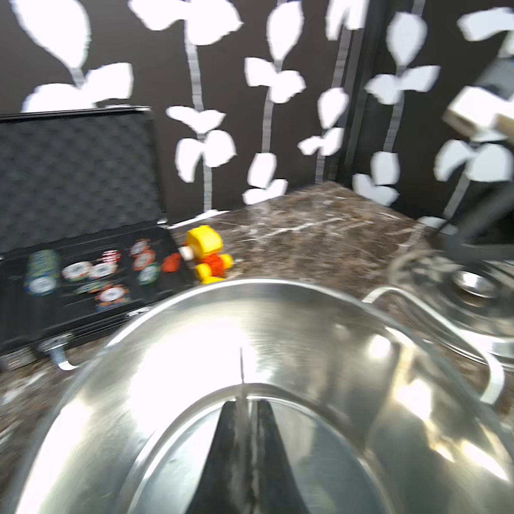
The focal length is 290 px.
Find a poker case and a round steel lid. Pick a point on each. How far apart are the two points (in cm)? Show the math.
Poker case: at (55, 177), depth ≈ 47.6 cm
Round steel lid: at (498, 309), depth ≈ 45.5 cm
Gap in the image plane ≈ 74.2 cm
Depth gap = 47.6 - 45.5 = 2.1 cm
Distance = √(gap in the image plane² + depth gap²) = √(74.2² + 2.1²) = 74.2 cm
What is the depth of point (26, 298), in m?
0.437
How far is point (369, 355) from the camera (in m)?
0.231
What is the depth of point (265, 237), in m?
0.632
